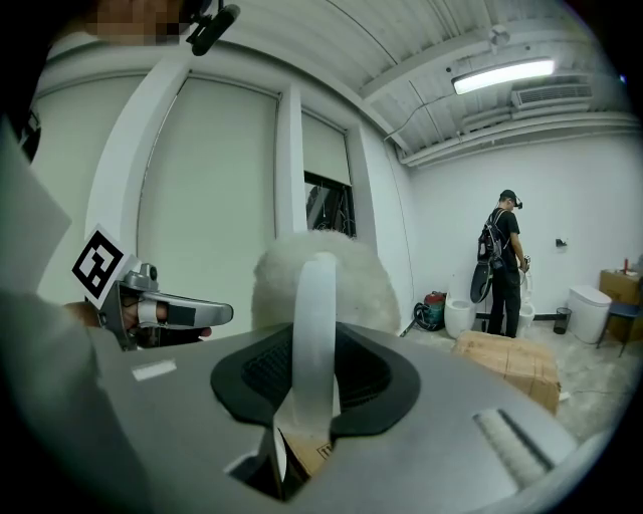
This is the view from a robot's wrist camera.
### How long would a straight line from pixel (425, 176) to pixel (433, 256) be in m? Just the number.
1.36

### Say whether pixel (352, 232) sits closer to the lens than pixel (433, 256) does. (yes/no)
yes

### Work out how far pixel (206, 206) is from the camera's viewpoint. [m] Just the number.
0.72

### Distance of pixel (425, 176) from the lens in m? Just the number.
2.11

